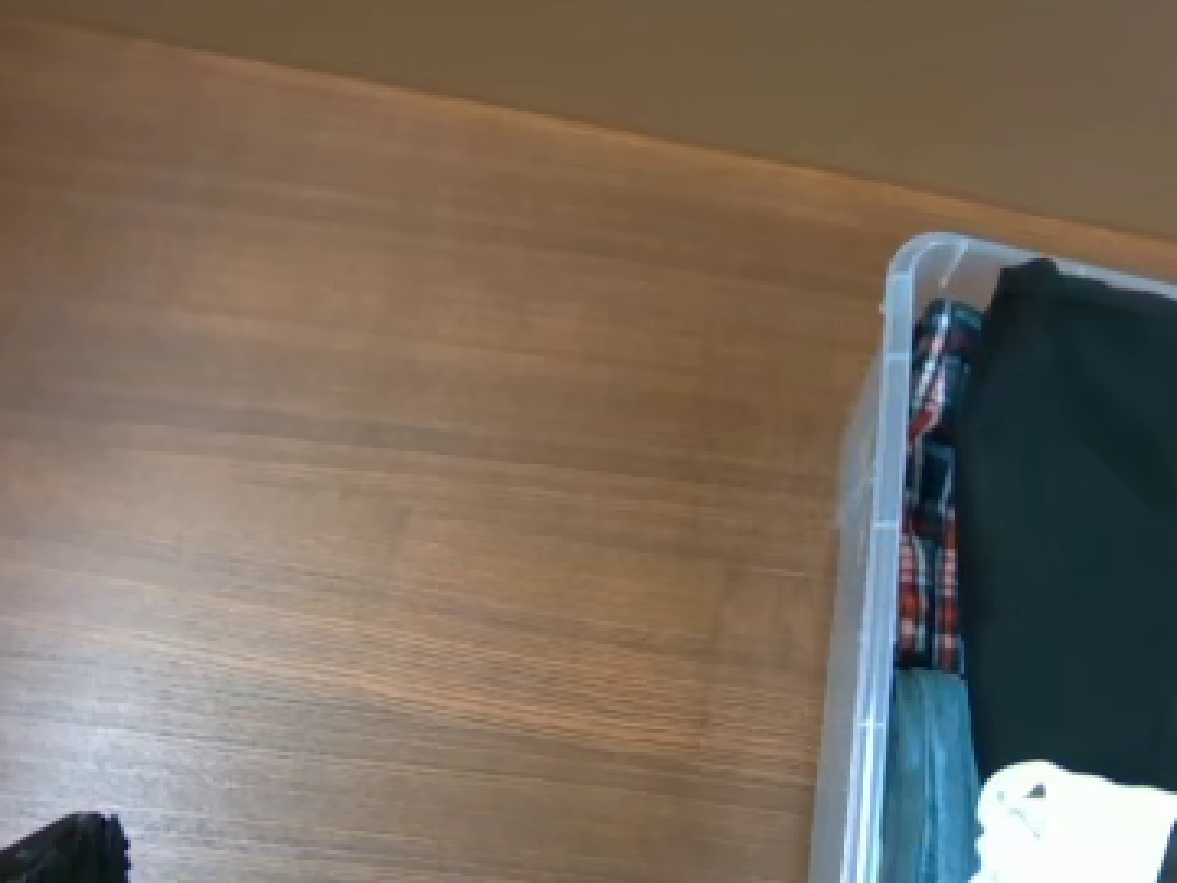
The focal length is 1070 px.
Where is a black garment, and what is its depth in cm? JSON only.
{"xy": [1152, 469], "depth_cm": 44.9}
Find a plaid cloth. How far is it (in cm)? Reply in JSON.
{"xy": [949, 325], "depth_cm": 48.1}
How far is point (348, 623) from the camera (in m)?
0.506
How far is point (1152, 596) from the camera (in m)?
0.430
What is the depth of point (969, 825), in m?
0.409
